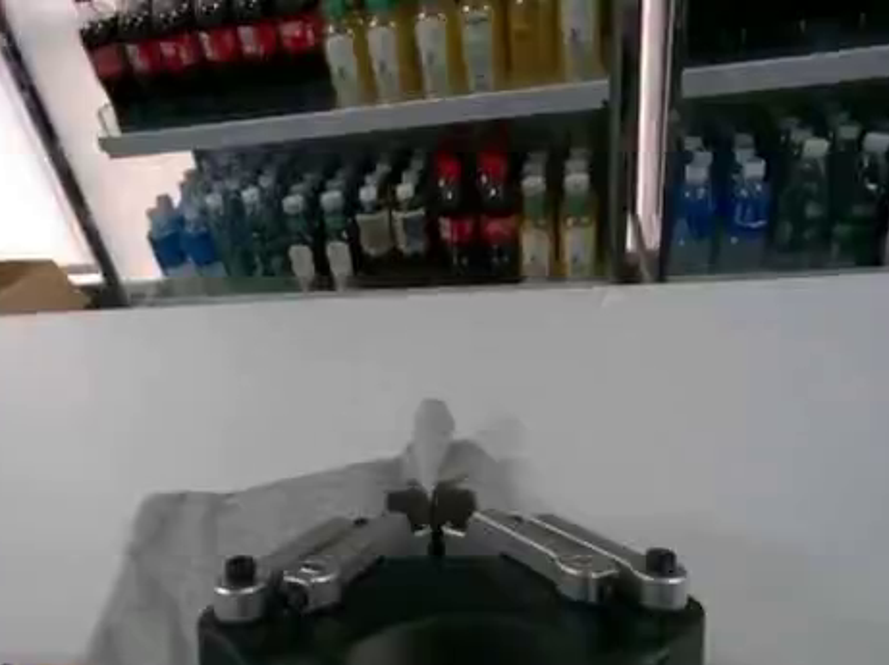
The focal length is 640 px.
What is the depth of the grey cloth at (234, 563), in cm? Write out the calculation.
Actual size ≈ 14.7 cm
Edge pixels: (88, 657), (452, 425)
Apparent size = √((452 − 88)² + (657 − 425)²) = 432 px
Distance = focal length × actual size ÷ apparent size = 640 × 14.7 ÷ 432 = 21.8 cm
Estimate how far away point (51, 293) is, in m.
1.933
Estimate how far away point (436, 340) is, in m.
0.314
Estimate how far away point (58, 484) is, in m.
0.269
